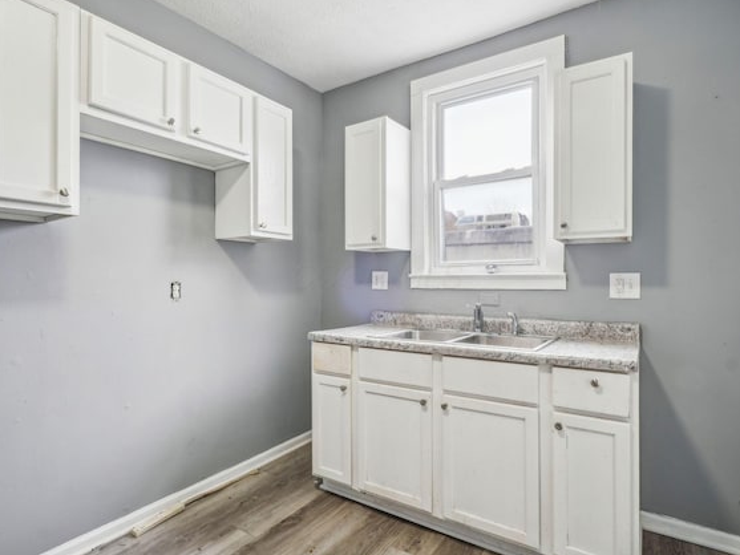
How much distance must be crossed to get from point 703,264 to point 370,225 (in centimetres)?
170

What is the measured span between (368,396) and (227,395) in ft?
3.09

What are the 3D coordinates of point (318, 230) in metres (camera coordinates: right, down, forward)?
(-0.39, -0.36, 3.26)

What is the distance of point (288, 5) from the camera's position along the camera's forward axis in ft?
7.35

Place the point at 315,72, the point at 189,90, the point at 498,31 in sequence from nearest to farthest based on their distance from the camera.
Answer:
the point at 189,90 < the point at 498,31 < the point at 315,72

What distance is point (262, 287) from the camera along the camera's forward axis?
2.82 meters

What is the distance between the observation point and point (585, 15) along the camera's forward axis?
222 cm

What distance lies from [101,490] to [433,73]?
9.56 ft

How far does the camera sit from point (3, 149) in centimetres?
147

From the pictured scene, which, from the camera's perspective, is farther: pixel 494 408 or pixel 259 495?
pixel 259 495

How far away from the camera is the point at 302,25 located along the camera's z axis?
2.43 meters

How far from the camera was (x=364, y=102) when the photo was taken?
3079 mm

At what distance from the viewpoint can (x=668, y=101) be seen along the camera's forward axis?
2.00 metres

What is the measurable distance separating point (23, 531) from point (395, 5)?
2917mm

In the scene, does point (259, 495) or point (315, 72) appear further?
point (315, 72)

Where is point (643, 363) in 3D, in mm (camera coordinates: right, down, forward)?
(1324, 414, 2059)

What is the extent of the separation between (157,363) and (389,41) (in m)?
2.25

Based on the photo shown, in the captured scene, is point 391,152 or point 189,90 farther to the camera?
point 391,152

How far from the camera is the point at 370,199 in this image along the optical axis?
2652 millimetres

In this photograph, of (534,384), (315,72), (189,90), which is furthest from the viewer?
(315,72)

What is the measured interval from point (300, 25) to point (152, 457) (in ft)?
8.04

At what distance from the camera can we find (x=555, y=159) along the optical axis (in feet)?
6.55

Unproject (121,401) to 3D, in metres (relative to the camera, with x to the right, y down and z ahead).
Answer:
(-1.19, 0.60, 2.09)
